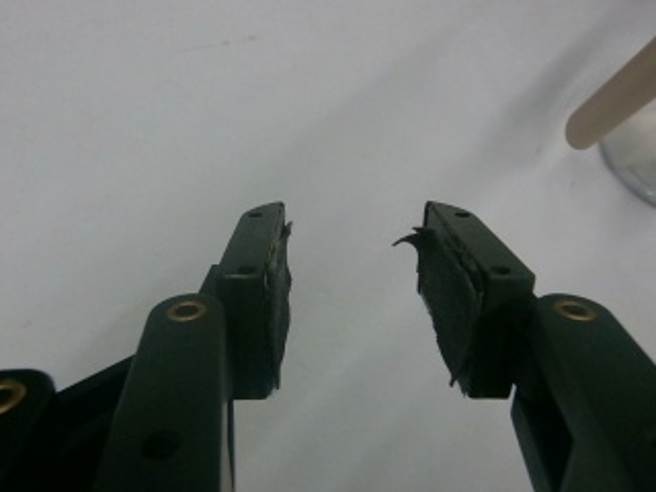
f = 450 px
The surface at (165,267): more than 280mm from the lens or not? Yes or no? no
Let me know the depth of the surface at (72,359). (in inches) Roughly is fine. 6in
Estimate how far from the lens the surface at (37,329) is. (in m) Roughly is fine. 0.17m
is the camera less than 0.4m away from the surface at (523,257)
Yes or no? yes
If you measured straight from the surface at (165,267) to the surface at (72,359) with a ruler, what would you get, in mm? 47mm
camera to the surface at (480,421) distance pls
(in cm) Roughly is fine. 17cm
